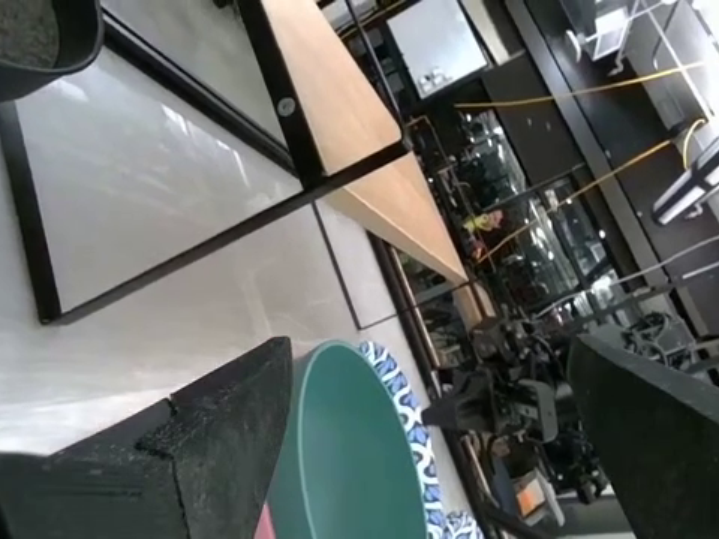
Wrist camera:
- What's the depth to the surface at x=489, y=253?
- The depth of the surface at x=489, y=253 is 305.4 cm.
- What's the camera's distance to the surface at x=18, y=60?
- The surface at x=18, y=60 lies at roughly 15.1 cm from the camera.
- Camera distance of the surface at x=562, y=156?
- The surface at x=562, y=156 has a depth from the camera of 315.4 cm.
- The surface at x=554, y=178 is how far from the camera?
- The range from the camera to the surface at x=554, y=178 is 312.3 cm.
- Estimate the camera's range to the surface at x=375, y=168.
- The camera is separated from the surface at x=375, y=168 by 18.0 cm.
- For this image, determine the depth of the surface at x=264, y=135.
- The photo places the surface at x=264, y=135 at a depth of 55.3 cm.
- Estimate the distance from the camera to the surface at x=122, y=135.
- From the viewpoint of this photo, the surface at x=122, y=135 is 33.0 cm away.
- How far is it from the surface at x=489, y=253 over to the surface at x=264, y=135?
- The surface at x=489, y=253 and the surface at x=264, y=135 are 267.0 cm apart.
